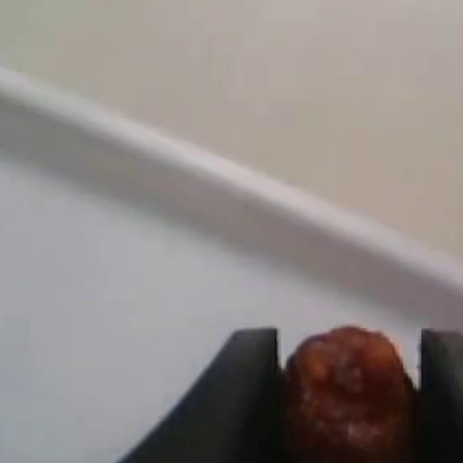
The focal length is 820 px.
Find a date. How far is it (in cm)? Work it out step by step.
Position in the image: (347, 433)
Opposite edges: (282, 432), (415, 435)
Span in the image = √((415 - 282)² + (435 - 432)²) = 133 px
Actual span ≈ 1.8 cm
Depth = focal length × actual span / span in the image = 820 × 1.8 / 133 = 11.1 cm
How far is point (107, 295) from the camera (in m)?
0.23
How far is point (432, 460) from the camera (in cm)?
10.5
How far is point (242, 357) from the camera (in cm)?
10.4
